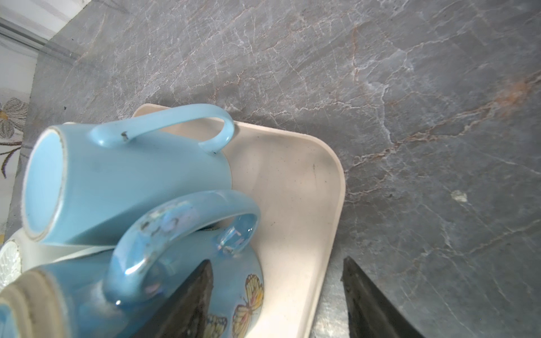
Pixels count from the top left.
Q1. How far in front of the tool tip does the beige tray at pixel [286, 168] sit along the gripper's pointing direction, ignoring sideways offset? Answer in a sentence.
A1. Ignoring sideways offset, the beige tray at pixel [286, 168] is ahead of the fingertips along the tool axis by 0.075 m.

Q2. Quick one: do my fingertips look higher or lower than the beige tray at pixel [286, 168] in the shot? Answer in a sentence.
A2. In the shot, the fingertips appear lower than the beige tray at pixel [286, 168].

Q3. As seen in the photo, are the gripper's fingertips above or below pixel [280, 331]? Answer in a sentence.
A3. The gripper's fingertips appear above pixel [280, 331] in the photo.

